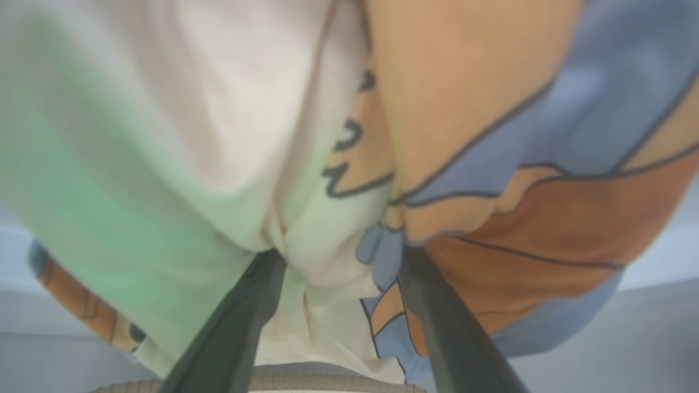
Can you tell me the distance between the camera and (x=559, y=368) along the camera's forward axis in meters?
0.36
